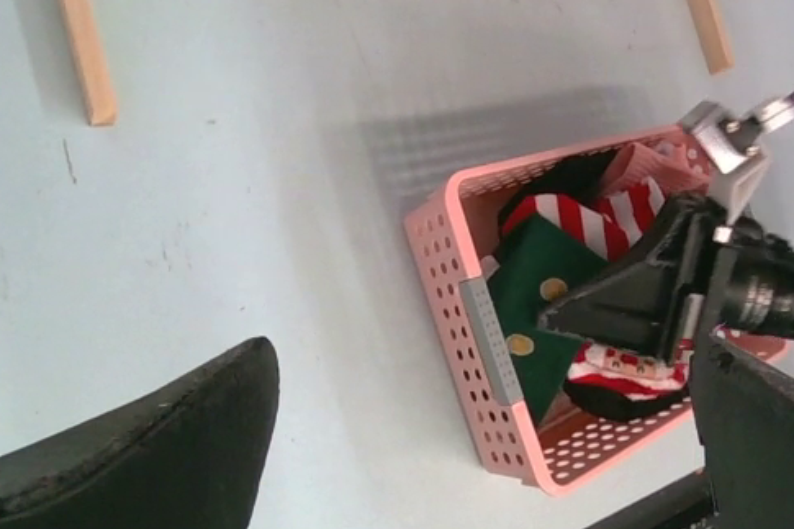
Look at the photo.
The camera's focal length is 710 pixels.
From fingertips to the basket near column 493, row 405, what's the distance? Answer in centimeters.
Answer:
31.7 centimeters.
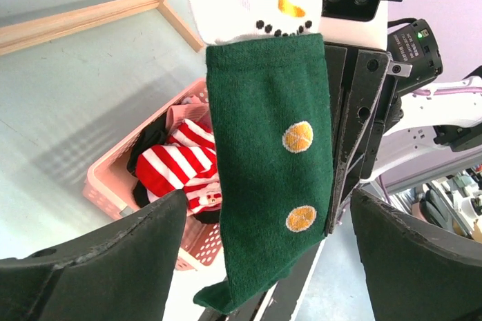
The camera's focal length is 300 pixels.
From fingertips to the sock near column 237, row 16, what's the distance? Answer in centimeters.
Answer:
8.2 centimeters.
